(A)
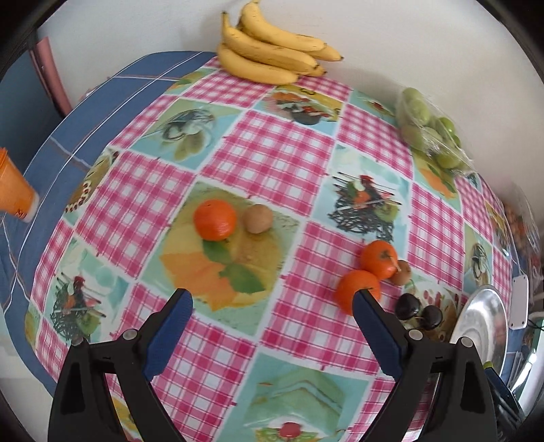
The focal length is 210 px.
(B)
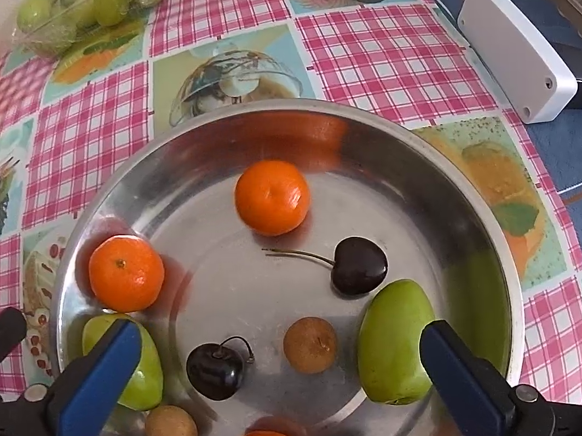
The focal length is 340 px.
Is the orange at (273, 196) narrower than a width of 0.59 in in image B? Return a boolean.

false

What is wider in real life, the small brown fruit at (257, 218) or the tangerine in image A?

tangerine

